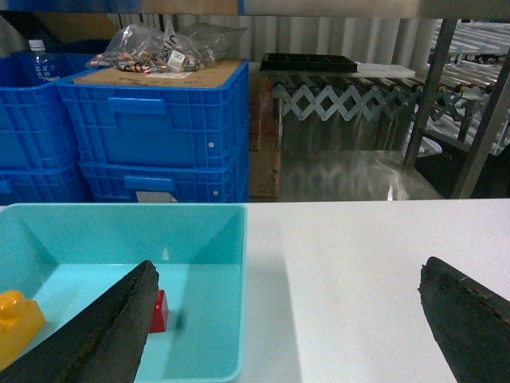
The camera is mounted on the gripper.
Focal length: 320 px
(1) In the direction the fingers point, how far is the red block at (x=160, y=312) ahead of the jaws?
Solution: Approximately 16.7 centimetres
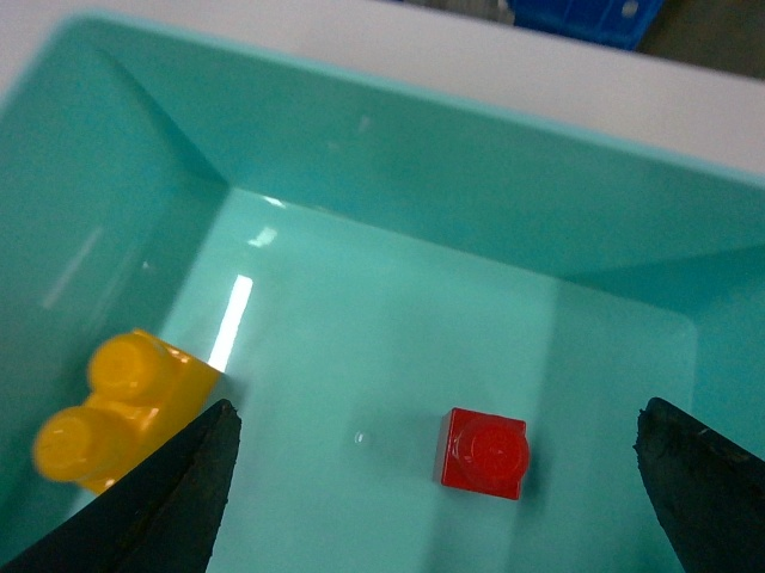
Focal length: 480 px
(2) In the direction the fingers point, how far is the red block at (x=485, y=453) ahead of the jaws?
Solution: Approximately 4.8 centimetres
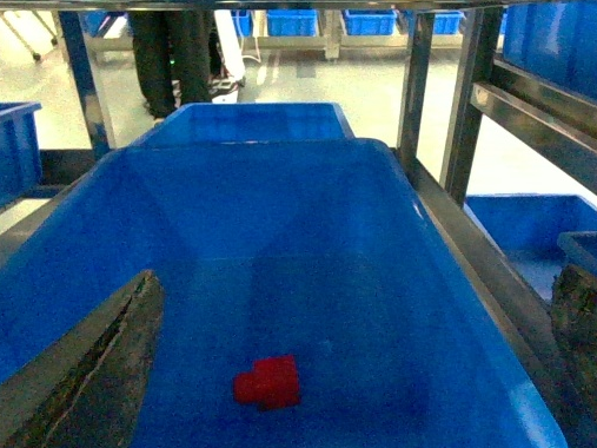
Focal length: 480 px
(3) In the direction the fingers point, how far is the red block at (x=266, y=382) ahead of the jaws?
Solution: Approximately 19.2 centimetres
